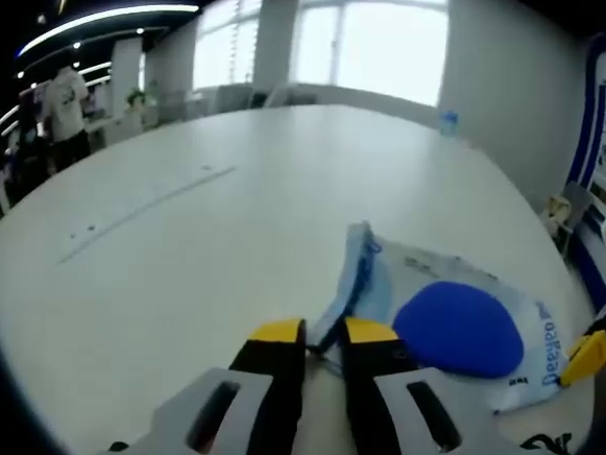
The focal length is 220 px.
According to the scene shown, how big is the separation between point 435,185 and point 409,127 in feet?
2.906

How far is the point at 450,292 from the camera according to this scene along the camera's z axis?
126mm

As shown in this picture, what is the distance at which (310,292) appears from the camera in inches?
5.76

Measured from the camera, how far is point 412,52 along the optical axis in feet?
4.652

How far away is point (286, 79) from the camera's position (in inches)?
88.86

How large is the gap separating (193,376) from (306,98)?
266.0 centimetres

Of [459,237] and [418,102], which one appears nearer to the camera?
[459,237]

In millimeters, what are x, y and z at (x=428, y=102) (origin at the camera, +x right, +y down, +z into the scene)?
(1161, -1189, 1604)

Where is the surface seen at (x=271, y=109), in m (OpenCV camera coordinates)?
(-0.177, -0.628, 1.053)

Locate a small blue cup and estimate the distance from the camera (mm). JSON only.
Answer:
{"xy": [447, 121], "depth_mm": 1012}

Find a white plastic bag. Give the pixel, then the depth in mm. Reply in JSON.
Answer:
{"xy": [447, 314], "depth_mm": 112}

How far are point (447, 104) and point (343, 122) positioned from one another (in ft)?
4.985

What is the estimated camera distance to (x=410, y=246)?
0.166 meters

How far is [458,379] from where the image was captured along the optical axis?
8.2 cm

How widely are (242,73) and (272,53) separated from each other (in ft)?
2.080

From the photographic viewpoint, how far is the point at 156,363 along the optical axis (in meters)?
0.089

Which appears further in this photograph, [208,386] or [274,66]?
[274,66]

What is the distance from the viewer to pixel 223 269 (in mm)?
157

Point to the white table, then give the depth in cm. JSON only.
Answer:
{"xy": [187, 241], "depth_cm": 17.9}

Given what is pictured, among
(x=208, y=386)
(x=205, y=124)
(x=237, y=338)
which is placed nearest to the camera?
(x=208, y=386)
